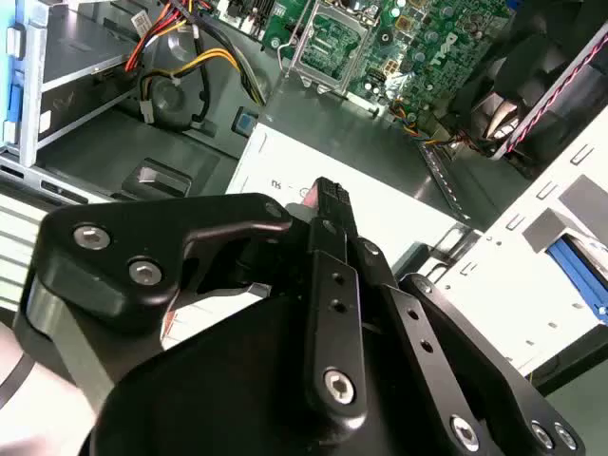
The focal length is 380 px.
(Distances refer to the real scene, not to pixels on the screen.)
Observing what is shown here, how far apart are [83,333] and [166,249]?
2.2 centimetres

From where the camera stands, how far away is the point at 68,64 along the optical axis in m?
0.23

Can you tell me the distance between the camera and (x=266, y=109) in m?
0.22

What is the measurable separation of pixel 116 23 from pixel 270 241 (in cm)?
29.4

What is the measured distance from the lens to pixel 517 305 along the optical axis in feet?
1.54

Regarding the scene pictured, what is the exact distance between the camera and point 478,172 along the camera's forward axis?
0.873 feet

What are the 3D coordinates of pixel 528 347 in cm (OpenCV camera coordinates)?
(31.0, 16.6, 51.0)

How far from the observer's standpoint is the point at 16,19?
0.556 ft

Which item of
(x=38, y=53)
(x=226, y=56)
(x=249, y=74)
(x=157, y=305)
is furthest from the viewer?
(x=249, y=74)

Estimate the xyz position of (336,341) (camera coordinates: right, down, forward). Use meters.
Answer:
(0.007, 0.022, 0.072)

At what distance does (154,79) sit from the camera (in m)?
0.33

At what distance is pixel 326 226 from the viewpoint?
4.85 inches

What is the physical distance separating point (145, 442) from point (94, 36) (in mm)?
316

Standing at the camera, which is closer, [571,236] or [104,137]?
[104,137]

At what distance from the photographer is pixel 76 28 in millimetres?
275

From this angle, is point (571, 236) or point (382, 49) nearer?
point (382, 49)

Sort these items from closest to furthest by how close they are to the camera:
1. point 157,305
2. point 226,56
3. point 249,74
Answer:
point 157,305 → point 226,56 → point 249,74

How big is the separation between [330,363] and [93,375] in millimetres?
42

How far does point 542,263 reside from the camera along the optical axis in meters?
0.43

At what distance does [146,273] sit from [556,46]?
0.748ft

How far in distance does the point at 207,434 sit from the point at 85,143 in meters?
0.28

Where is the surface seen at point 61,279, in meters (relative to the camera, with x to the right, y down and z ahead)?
(-0.044, 0.010, 0.068)
